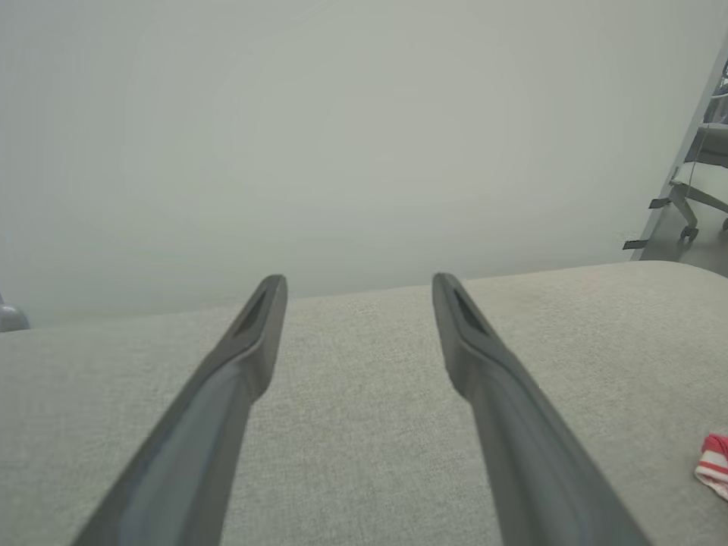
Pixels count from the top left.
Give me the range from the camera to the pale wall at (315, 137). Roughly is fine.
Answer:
52 cm
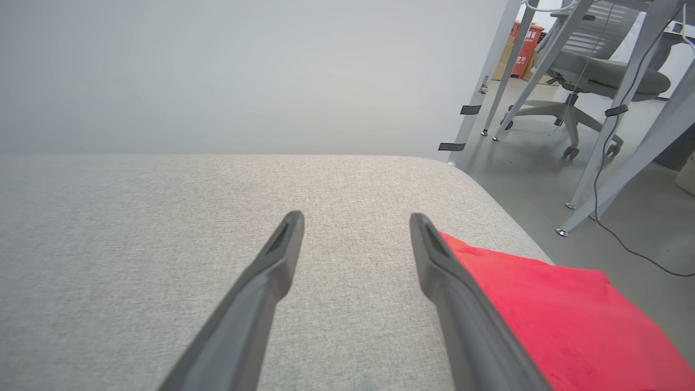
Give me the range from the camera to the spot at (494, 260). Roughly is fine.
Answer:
25 cm
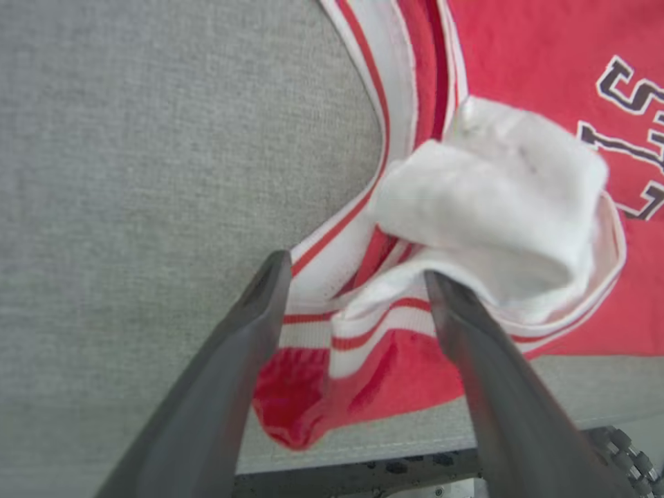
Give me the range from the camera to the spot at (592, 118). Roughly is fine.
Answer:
15 cm
